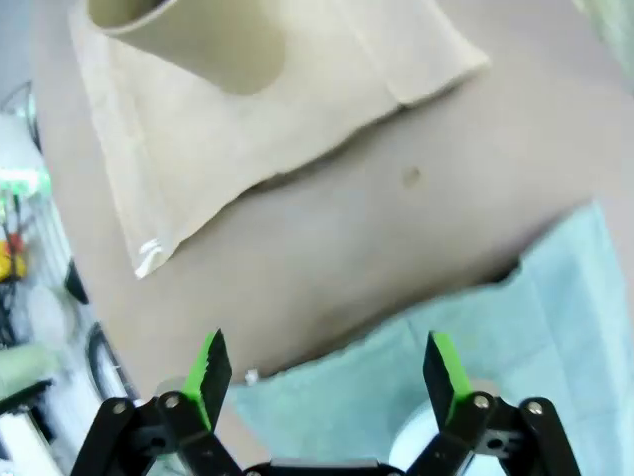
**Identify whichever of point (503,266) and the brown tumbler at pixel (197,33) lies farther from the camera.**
Point (503,266)

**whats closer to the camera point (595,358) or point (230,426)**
Point (595,358)

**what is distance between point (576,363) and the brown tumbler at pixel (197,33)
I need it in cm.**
About 35.7 cm

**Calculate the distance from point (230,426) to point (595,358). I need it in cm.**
About 34.0 cm

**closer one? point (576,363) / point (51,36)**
Point (576,363)

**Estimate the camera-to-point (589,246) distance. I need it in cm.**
About 23.6 cm

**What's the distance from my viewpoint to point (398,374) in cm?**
About 27.3 cm

